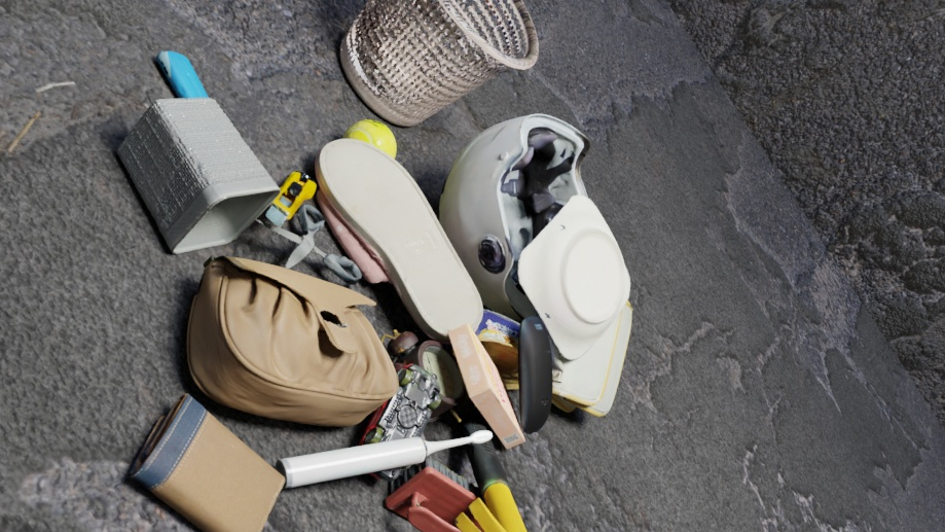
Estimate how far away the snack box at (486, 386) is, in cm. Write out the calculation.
Opposite edges: (459, 326), (510, 449)
True size across the view ≈ 14.6 cm
Size in pixels = sqrt((510 - 459)^2 + (449 - 326)^2) = 133 px
Focal length ≈ 940 px
Depth = focal length * true size / size in pixels = 940 * 14.6 / 133 = 103.2 cm
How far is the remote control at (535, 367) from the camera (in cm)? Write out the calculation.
Opposite edges: (535, 315), (535, 432)
True size across the view ≈ 13.3 cm
Size in pixels = 432 - 315 = 117 px
Depth = focal length * true size / size in pixels = 940 * 13.3 / 117 = 106.9 cm
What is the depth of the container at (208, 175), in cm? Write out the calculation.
Opposite edges: (145, 111), (237, 237)
True size across the view ≈ 14.4 cm
Size in pixels = sqrt((237 - 145)^2 + (237 - 111)^2) = 156 px
Depth = focal length * true size / size in pixels = 940 * 14.4 / 156 = 86.8 cm
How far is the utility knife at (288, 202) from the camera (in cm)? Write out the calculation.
Opposite edges: (309, 176), (267, 223)
True size across the view ≈ 6.5 cm
Size in pixels = sqrt((309 - 267)^2 + (223 - 176)^2) = 63 px
Depth = focal length * true size / size in pixels = 940 * 6.5 / 63 = 97.0 cm
